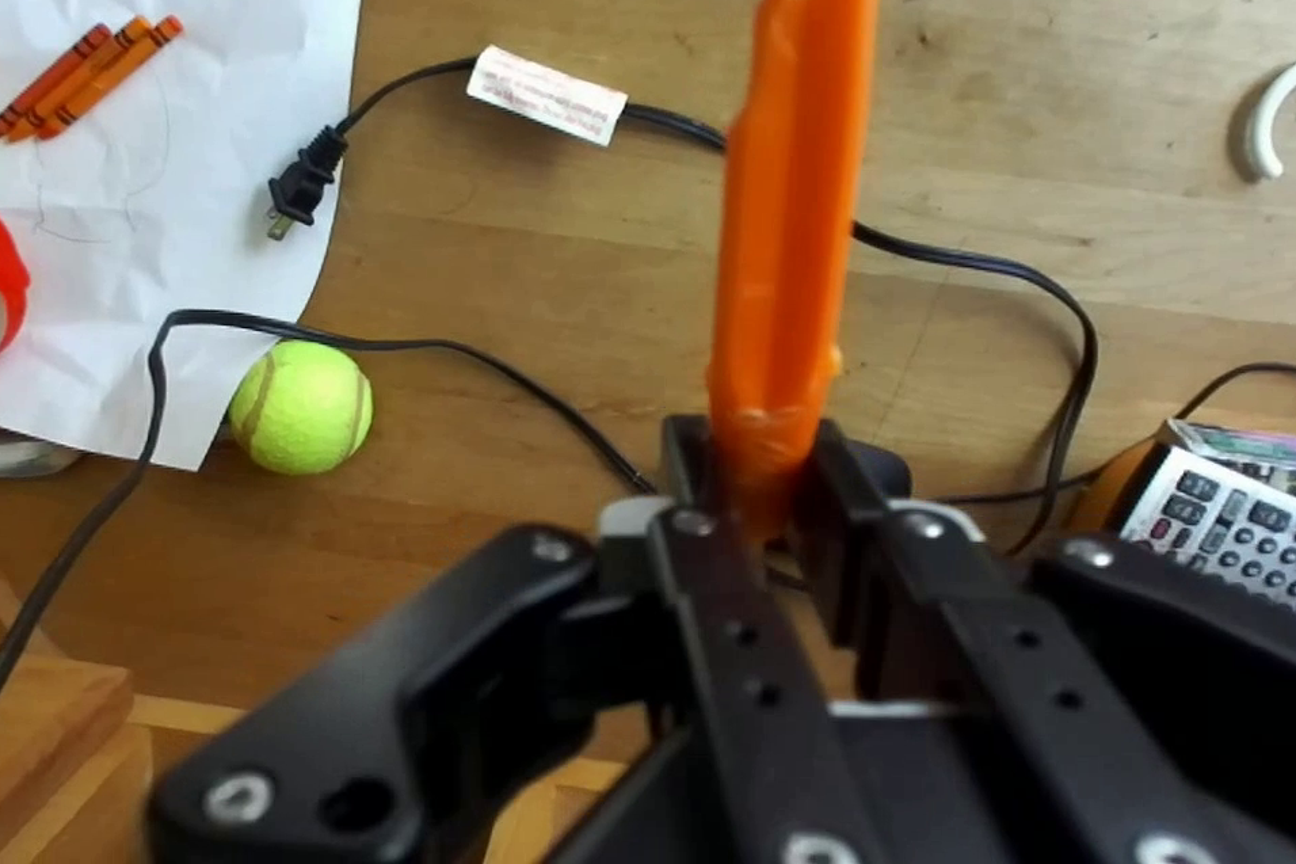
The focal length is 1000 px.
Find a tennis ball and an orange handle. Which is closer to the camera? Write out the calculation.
Tennis ball: pixel (301, 400), depth ≈ 43.7 cm
Orange handle: pixel (795, 143), depth ≈ 13.0 cm
Compare the depths: 13.0 < 43.7
Closer: orange handle
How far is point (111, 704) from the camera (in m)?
0.350
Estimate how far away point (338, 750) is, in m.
0.088
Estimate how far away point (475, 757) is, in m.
0.105
